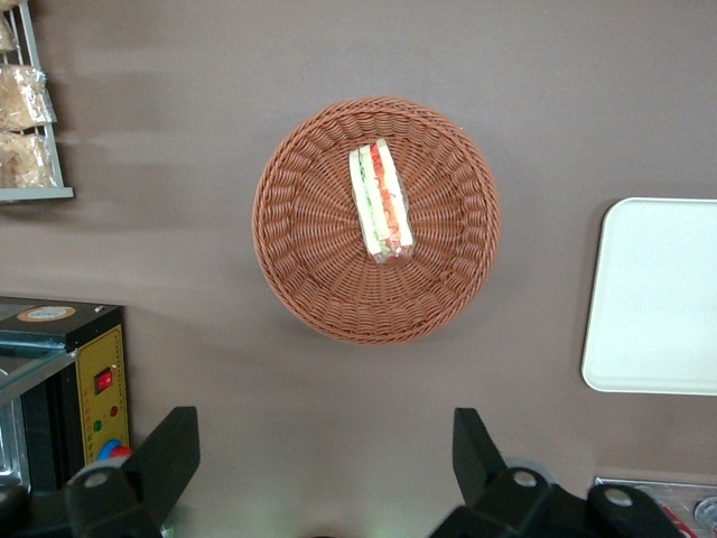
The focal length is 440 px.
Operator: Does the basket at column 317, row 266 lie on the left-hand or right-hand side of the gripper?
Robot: Should be left.
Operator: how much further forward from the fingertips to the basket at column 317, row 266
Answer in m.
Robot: That'd be 0.411 m.
